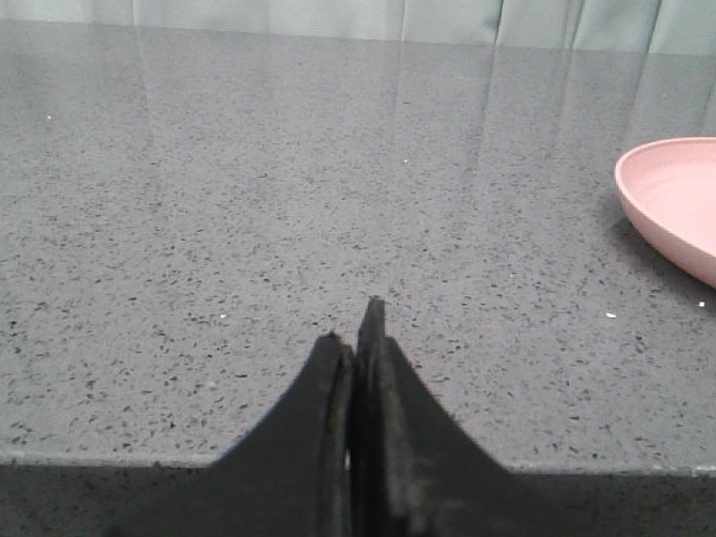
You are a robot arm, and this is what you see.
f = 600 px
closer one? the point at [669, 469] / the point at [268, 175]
The point at [669, 469].
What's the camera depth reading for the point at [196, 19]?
711 mm.
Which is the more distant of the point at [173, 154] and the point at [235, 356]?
The point at [173, 154].
